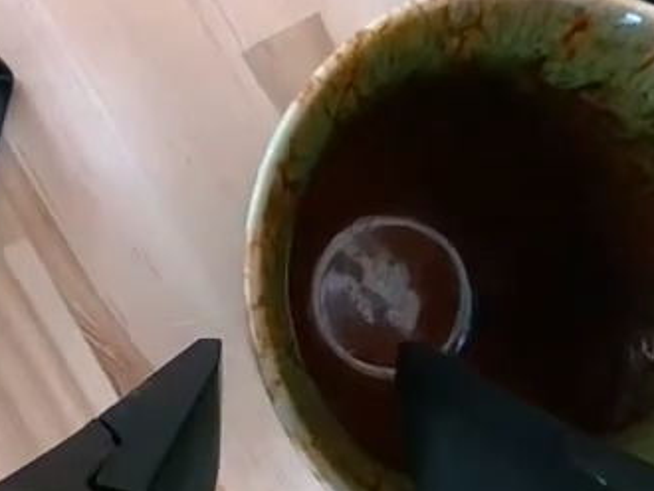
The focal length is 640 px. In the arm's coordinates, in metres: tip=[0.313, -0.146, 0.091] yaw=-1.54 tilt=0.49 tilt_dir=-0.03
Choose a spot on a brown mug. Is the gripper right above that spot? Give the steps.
Brown mug: at (555, 216)
Going straight down, the gripper lands at: (284, 362)
Error right in the picture ≈ 0.061 m
Error up in the picture ≈ 0.035 m
Picture right, in the arm's axes = (cos(yaw), sin(yaw)) = (cos(-1.54), sin(-1.54)) = (0.031, -1.000)
Picture up, in the arm's axes = (-sin(yaw), cos(yaw)) = (1.000, 0.031)
Move = error right · picture right + error up · picture up = 0.061 · (0.031, -1.000) + 0.035 · (1.000, 0.031) = (0.037, -0.060) m
Goal = tip + move = (0.313, -0.146) + (0.037, -0.060) = (0.350, -0.206) m
Length of the move = √(0.037² + (-0.060)²) = 0.070 m
Lined up (within 0.02 m)? 0.070 ≥ 0.02, so no
